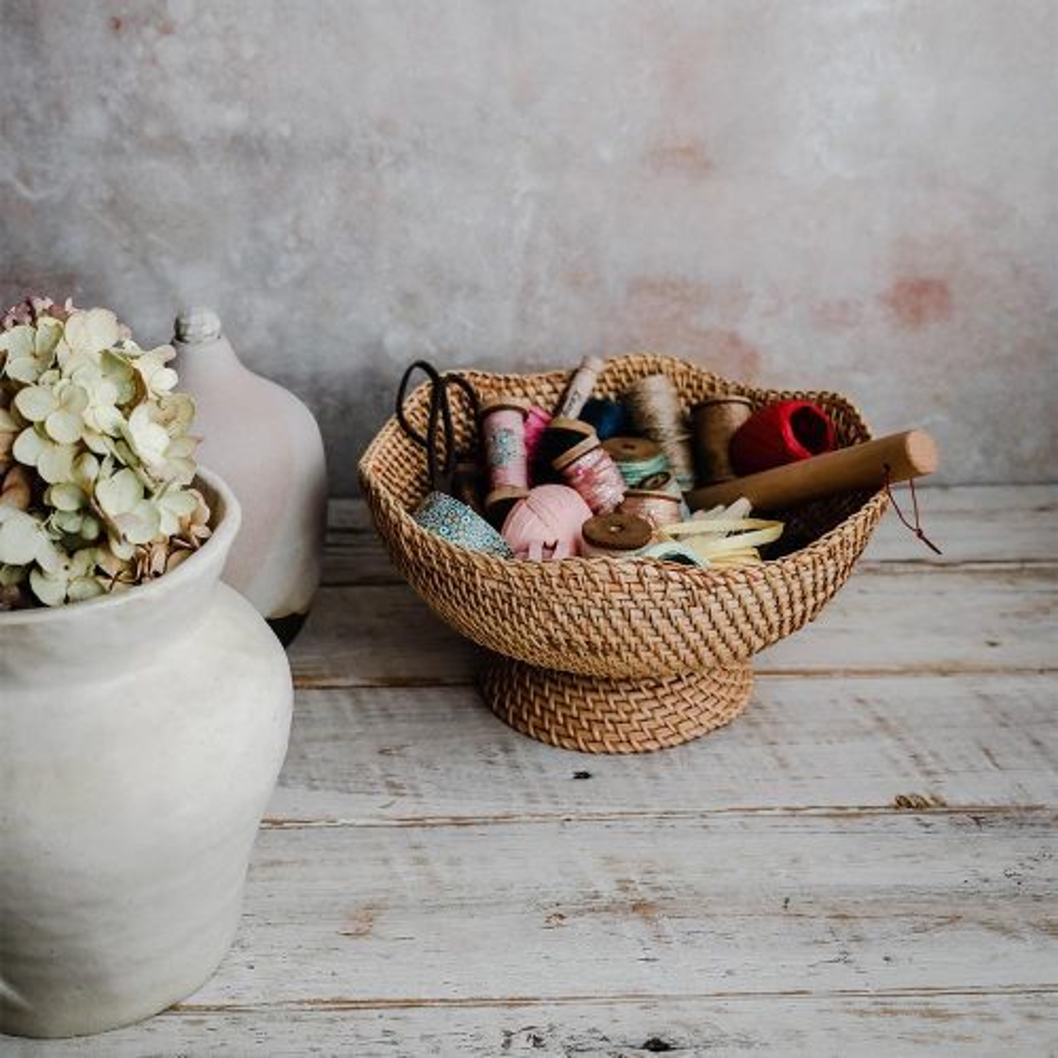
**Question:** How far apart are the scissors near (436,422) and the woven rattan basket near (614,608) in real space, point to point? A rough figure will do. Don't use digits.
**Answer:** twenty-four centimetres

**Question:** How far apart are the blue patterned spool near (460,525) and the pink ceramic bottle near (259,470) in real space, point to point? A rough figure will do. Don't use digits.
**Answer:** thirteen centimetres

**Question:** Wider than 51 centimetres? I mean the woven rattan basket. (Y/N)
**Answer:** N

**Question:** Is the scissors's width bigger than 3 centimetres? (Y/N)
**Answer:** Y

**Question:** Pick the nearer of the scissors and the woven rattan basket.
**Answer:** the woven rattan basket

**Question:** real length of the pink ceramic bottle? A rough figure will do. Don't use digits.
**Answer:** twenty centimetres

